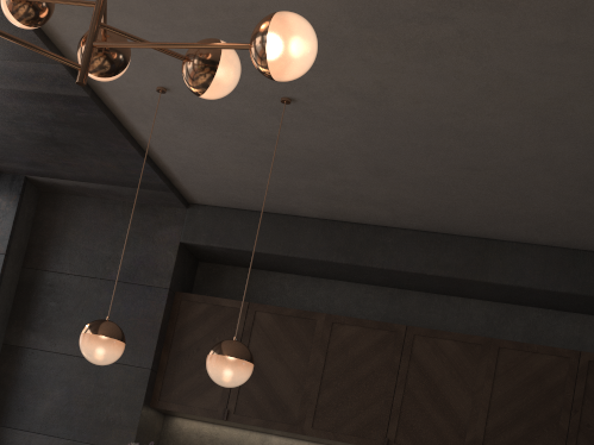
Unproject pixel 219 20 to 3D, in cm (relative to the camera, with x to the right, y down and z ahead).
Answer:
(-36, -91, 490)

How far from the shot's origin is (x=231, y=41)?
5.07 metres

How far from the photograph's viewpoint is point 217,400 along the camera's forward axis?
287 inches

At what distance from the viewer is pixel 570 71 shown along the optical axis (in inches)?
188

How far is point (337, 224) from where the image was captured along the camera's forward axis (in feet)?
24.3

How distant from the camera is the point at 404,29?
4670mm

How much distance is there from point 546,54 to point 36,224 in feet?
14.6

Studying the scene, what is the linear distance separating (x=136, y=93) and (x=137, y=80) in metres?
0.19

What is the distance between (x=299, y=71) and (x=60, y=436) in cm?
499

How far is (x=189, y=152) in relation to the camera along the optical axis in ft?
21.8

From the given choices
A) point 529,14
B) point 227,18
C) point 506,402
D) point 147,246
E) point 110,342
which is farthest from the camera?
point 147,246

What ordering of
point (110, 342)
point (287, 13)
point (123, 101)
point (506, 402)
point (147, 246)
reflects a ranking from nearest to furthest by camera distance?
point (287, 13)
point (110, 342)
point (123, 101)
point (506, 402)
point (147, 246)

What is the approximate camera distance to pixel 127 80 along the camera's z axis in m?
5.74

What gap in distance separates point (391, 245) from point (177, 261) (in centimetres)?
154

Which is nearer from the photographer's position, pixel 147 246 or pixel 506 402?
pixel 506 402

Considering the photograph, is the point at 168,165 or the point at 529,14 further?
the point at 168,165

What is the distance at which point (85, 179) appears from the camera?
24.4 feet

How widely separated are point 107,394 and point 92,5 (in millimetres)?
4489

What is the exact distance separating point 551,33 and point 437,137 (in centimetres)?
129

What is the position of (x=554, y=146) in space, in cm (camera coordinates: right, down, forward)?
(130, -37, 555)

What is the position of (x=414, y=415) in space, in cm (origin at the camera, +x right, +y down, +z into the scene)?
(79, 129, 699)

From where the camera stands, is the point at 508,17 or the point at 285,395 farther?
the point at 285,395

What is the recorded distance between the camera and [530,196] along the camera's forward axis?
6282mm
